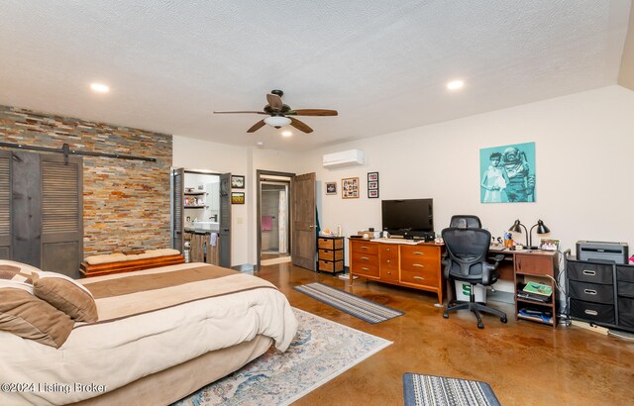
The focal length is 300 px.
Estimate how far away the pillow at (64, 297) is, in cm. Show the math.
Edges: (32, 273), (98, 316)
True size ≈ 45.2 cm
Size in pixels = √((98 − 32)² + (316 − 273)²) = 79 px
Distance = focal length × true size / size in pixels = 300 × 45.2 / 79 = 171.6 cm
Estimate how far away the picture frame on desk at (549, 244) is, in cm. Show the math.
Edges: (539, 243), (558, 245)
True size ≈ 22.6 cm
Size in pixels = √((558 − 539)² + (245 − 243)²) = 19 px
Distance = focal length × true size / size in pixels = 300 × 22.6 / 19 = 356.8 cm
